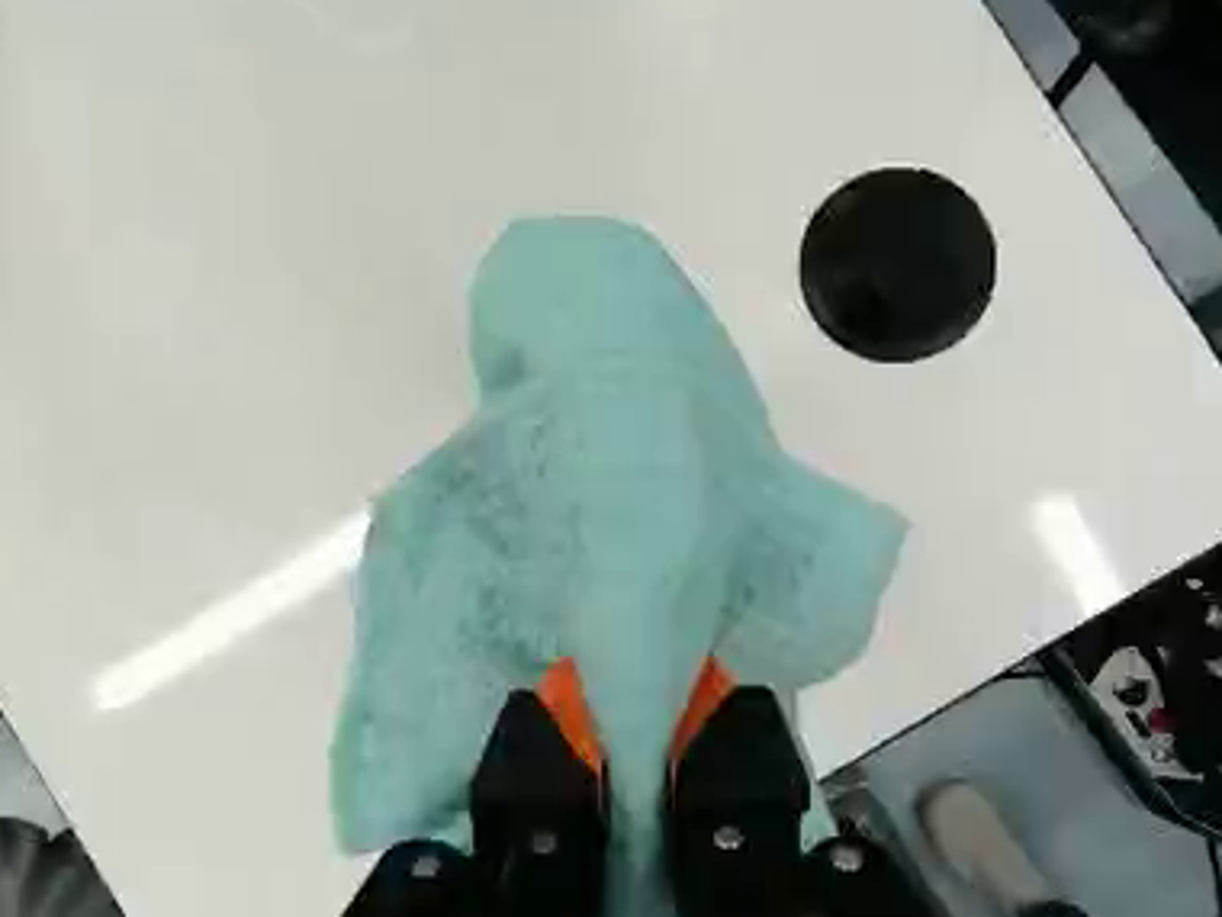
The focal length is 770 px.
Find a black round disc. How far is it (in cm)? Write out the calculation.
Pixel: (898, 262)
Edge pixels: (799, 265), (995, 265)
Span in pixels = 995 - 799 = 196 px
Physical span ≈ 8.8 cm
Depth = focal length * physical span / span in pixels = 770 * 8.8 / 196 = 34.6 cm
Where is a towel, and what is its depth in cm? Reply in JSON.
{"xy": [628, 487], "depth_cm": 15.3}
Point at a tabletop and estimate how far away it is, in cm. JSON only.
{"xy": [194, 278], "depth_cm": 37.7}
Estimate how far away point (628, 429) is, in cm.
15.7
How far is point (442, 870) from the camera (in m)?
0.125
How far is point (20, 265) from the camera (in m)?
0.384
